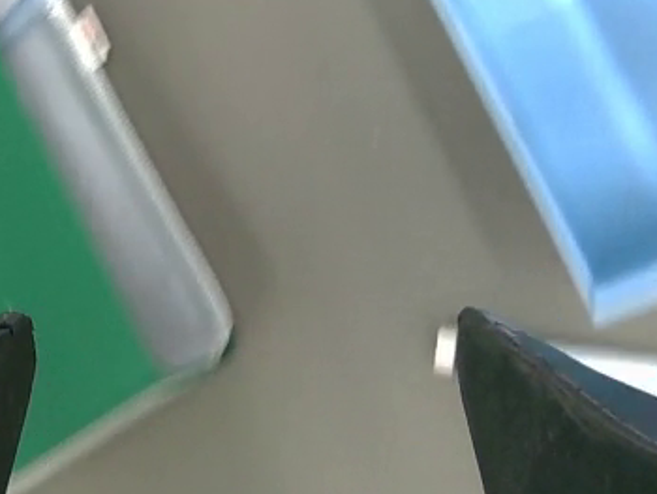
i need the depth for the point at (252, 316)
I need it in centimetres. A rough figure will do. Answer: 35cm
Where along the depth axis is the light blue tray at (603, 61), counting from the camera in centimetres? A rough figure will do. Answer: 30cm
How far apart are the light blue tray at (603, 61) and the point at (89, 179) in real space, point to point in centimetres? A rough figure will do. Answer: 25cm
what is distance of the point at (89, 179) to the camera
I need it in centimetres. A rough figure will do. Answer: 37cm
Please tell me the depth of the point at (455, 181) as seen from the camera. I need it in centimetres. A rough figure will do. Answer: 32cm
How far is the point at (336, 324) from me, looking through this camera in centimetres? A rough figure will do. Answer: 34cm
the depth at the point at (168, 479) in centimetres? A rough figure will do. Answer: 37cm
